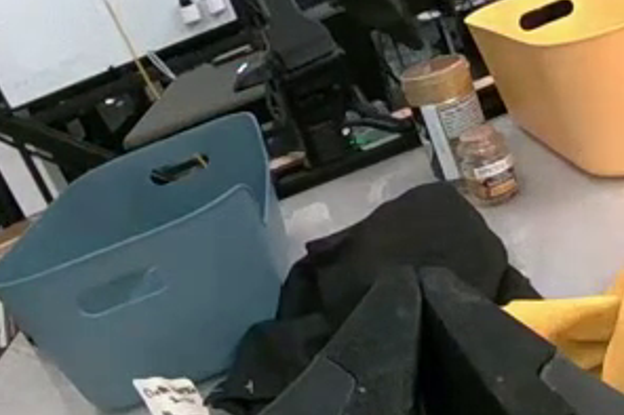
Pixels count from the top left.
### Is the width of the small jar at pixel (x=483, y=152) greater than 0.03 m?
Yes.

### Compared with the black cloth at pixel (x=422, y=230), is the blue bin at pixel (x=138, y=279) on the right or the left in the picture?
left

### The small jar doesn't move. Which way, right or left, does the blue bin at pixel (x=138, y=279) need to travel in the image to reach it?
right

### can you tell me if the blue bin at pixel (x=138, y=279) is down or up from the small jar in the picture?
down

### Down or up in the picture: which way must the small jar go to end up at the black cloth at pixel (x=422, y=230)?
down

